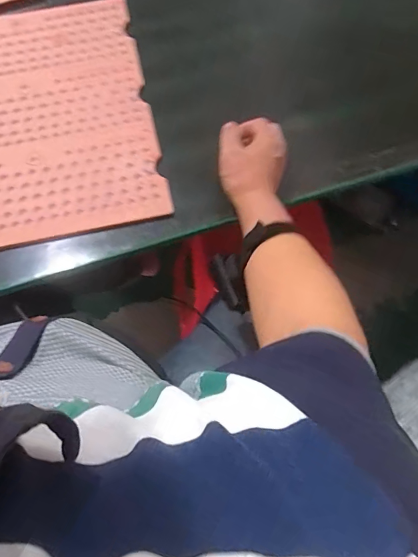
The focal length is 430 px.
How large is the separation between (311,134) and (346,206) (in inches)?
37.99

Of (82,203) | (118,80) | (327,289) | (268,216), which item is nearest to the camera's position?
(327,289)

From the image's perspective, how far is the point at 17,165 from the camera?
21.91 inches

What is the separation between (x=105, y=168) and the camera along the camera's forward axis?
0.563 meters

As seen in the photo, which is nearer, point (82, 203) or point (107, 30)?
point (82, 203)

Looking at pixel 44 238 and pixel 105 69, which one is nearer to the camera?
pixel 44 238

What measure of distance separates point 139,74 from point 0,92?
196 mm

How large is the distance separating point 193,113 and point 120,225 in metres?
0.203

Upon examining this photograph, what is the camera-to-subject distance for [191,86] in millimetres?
627

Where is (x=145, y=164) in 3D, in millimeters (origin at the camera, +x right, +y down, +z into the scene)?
(-85, -150, 568)

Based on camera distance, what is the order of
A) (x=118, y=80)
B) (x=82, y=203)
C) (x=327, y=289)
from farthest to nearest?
(x=118, y=80), (x=82, y=203), (x=327, y=289)

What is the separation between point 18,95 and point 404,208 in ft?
4.021

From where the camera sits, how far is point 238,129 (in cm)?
54.1

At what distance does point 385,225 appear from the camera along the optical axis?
1.453 meters

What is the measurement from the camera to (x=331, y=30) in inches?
31.17

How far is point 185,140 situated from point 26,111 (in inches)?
8.77

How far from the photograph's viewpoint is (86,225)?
20.92 inches

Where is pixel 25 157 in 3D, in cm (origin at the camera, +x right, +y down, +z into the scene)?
(-24.5, -16.1, 56.3)

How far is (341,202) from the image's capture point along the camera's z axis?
4.980 feet

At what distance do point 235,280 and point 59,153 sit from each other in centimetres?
30.0

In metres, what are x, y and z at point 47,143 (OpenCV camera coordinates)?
(-0.219, -0.183, 0.574)

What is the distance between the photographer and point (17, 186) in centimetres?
54.8
